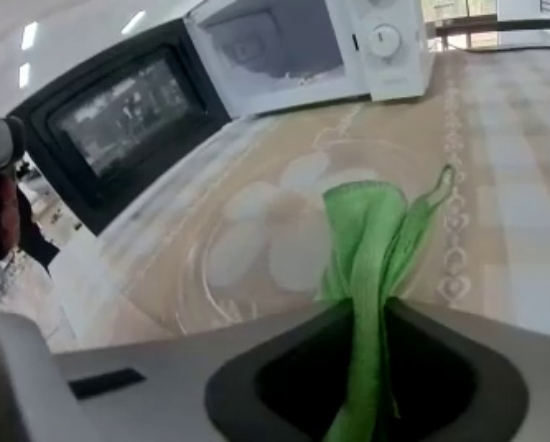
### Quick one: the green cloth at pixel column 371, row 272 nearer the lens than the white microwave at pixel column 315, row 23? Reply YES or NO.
YES.

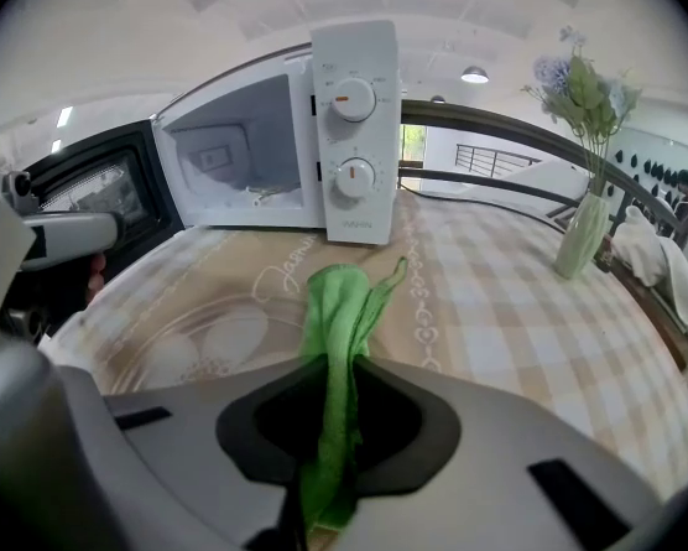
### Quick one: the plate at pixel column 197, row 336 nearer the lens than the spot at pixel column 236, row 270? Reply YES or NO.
YES.

